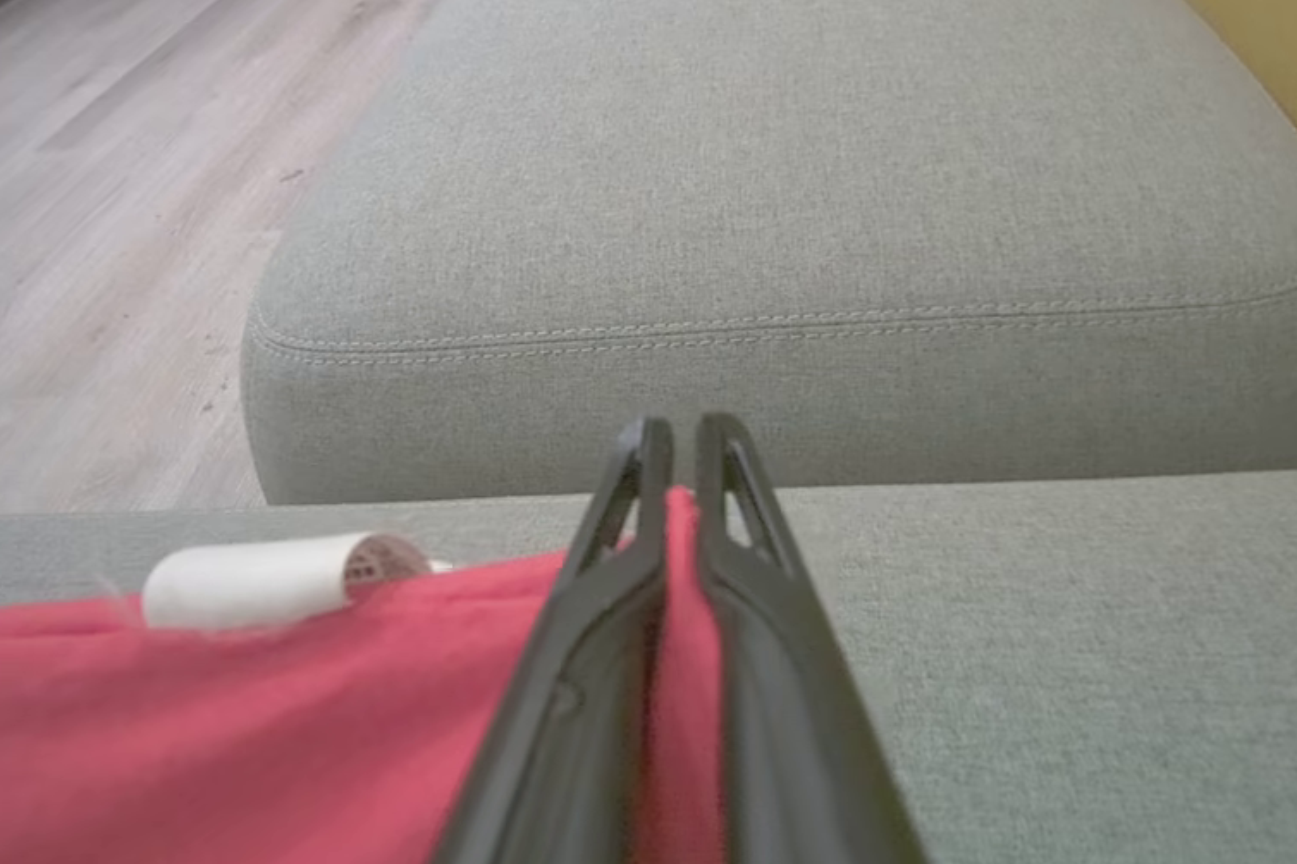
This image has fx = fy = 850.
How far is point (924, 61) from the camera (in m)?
0.45
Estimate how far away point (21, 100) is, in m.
1.64
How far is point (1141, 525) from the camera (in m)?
0.24
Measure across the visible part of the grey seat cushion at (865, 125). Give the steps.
Actual size: about 49.7 cm
Edges: (347, 143), (1280, 112)
Size in the image = sqrt((1280 - 347)^2 + (143 - 112)^2) = 934 px
